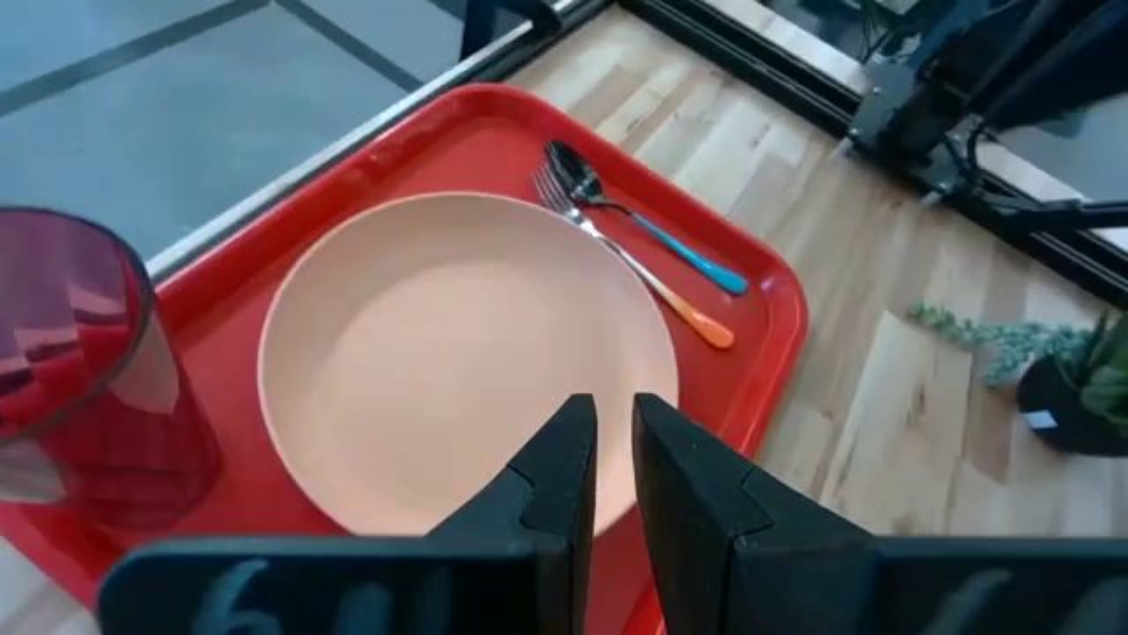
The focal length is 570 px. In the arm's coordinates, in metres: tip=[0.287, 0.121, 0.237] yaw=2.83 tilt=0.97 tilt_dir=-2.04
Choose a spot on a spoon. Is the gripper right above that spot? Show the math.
Spoon: at (637, 223)
Going straight down, the gripper lands at: (486, 609)
Offset right in the image ≈ 0.104 m
Offset up in the image ≈ 0.298 m
Image right, in the arm's axes = (cos(yaw), sin(yaw)) = (cos(2.83), sin(2.83)) = (-0.952, 0.307)
Image up, in the arm's axes = (-sin(yaw), cos(yaw)) = (-0.307, -0.952)
Move = offset right × image right + offset up × image up = 0.104 × (-0.952, 0.307) + 0.298 × (-0.307, -0.952) = (-0.190, -0.252) m
Goal = tip + move = (0.287, 0.121) + (-0.190, -0.252) = (0.097, -0.131) m
Distance to move = √((-0.190)² + (-0.252)²) = 0.316 m
Lined up (within 0.02 m)? 0.316 ≥ 0.02, so no
